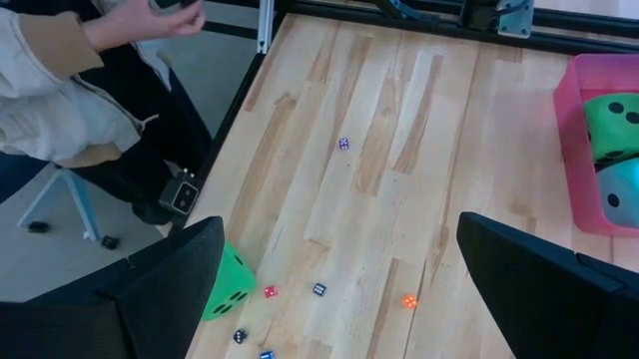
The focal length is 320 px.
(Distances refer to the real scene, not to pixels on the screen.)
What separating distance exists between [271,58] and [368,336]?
50.0 centimetres

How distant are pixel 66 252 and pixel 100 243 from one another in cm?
18.6

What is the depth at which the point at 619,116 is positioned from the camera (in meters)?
0.405

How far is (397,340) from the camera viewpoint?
417 millimetres

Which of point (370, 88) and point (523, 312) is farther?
point (370, 88)

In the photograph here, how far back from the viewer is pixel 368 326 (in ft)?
1.403

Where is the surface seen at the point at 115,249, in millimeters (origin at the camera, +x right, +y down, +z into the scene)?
(-850, 306, 1362)

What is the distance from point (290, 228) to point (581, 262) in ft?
1.425

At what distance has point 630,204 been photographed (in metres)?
0.383

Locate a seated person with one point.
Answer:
(90, 90)

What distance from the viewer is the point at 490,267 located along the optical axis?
0.300ft

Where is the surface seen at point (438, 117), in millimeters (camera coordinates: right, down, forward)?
(197, -98, 527)

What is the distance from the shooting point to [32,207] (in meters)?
1.420

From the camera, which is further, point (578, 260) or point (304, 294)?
point (304, 294)

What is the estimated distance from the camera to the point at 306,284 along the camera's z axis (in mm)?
457

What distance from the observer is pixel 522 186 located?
0.469 meters

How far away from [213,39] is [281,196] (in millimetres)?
1590

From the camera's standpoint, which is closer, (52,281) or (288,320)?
(288,320)
